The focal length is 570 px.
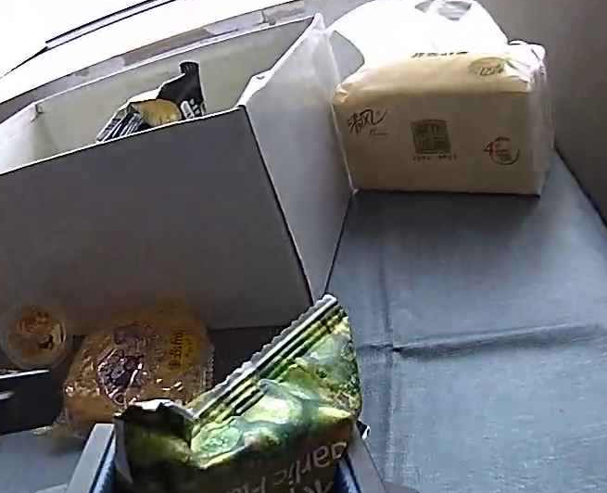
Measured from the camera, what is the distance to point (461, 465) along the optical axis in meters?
0.202

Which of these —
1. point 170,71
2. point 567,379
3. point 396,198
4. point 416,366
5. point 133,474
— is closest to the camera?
point 133,474

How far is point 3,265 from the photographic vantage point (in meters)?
0.324

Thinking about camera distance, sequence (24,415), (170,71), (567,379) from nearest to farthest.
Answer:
(24,415) < (567,379) < (170,71)

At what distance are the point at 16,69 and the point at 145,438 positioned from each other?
1.063 metres

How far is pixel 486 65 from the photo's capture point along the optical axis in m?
0.328

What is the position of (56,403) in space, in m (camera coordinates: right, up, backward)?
(-0.083, -0.053, -0.177)

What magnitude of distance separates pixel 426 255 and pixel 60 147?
14.49 inches

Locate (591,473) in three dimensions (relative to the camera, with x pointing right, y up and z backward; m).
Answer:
(0.110, -0.080, -0.181)

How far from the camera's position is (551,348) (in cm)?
23.9

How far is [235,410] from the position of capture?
10.2 centimetres

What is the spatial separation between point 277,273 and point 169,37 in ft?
1.046

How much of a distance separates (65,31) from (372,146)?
95.5 cm

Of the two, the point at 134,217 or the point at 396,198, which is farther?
the point at 396,198

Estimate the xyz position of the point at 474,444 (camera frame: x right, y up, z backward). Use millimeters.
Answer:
(70, -76, -209)

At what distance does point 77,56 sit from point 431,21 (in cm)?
49.2

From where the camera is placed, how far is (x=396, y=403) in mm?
238

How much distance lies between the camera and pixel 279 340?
117 mm

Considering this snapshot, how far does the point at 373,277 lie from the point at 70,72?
390mm

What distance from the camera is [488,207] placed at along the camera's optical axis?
348mm

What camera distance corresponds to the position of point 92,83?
0.469m

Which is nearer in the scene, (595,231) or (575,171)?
(595,231)

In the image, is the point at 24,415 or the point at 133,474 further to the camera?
the point at 24,415
